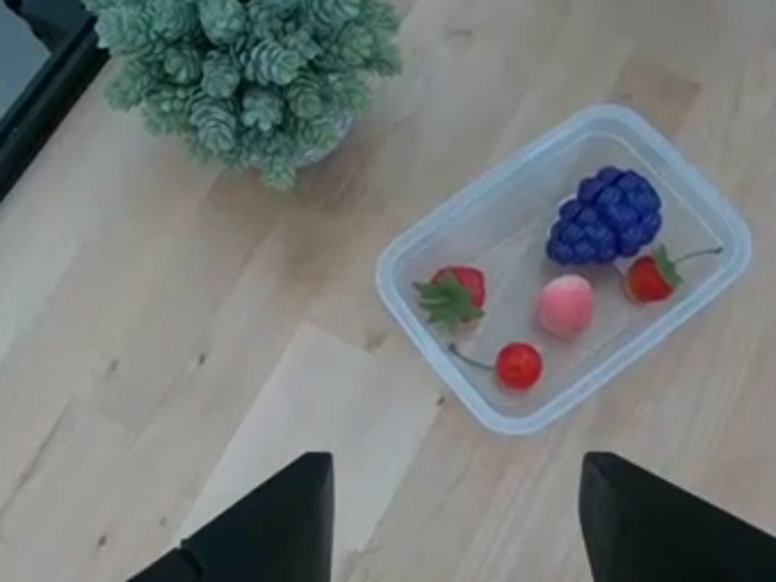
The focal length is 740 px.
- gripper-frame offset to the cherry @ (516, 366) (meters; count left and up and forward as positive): -0.053, -0.080, 0.271
